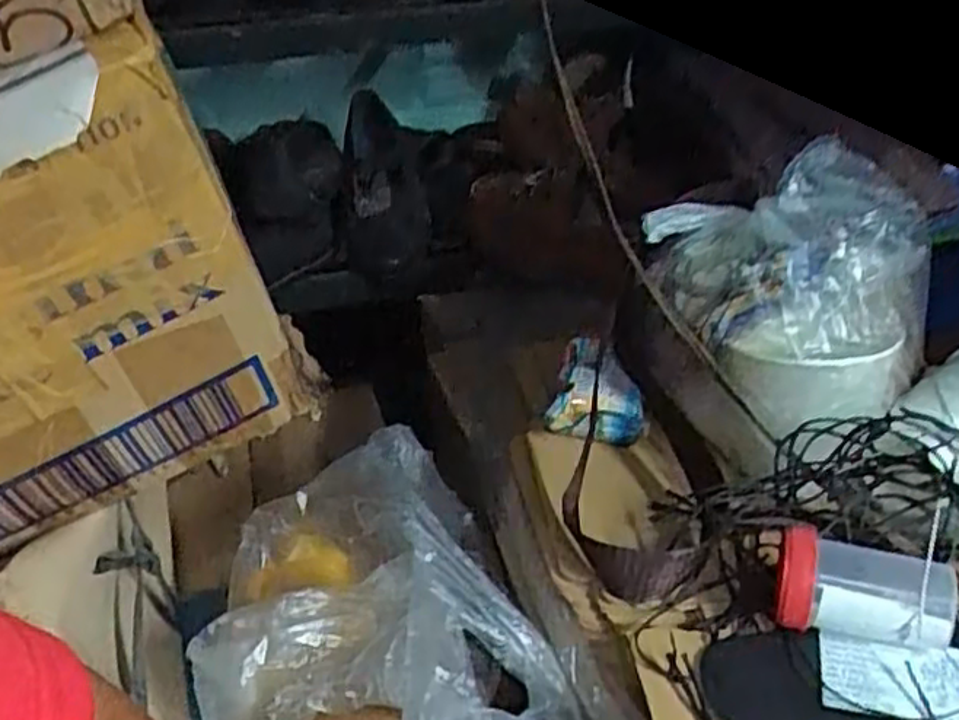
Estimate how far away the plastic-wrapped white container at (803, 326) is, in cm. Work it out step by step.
Opposite edges: (666, 389), (928, 272)
Physical size ≈ 15.2 cm
Size in pixels = √((928 - 666)² + (389 - 272)²) = 287 px
Focal length ≈ 890 px
Distance = focal length · physical size / size in pixels = 890 · 15.2 / 287 = 47.1 cm
